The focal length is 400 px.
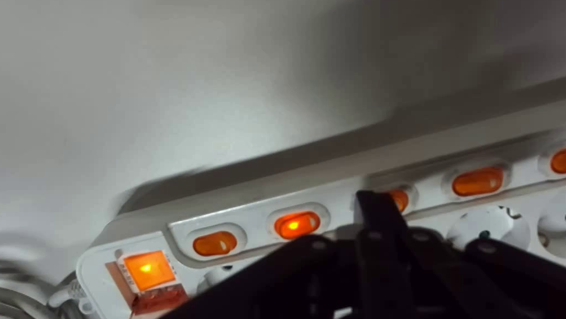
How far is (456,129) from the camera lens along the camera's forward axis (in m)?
0.194

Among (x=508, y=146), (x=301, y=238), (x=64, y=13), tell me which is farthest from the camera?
(x=64, y=13)

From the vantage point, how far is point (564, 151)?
16.7cm

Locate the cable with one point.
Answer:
[29, 311]

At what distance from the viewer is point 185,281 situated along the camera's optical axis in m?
0.204

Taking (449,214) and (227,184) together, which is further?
(227,184)

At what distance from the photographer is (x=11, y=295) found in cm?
24.8

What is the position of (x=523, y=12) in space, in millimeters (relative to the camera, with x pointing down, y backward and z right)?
(-67, -181, 109)

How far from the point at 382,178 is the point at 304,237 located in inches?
2.79

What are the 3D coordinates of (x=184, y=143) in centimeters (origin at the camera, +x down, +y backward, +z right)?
(-0.8, -21.7, -5.2)

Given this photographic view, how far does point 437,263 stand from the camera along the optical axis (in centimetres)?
10.5

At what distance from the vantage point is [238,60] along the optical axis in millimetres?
199

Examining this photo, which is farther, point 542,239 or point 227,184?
point 227,184

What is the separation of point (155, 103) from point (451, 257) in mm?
160

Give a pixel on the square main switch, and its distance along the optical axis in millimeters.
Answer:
(148,269), 207 millimeters

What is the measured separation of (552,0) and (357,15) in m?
0.087

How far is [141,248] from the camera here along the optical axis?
7.87 inches

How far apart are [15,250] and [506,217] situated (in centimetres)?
27.9

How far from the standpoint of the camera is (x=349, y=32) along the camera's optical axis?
19.0cm
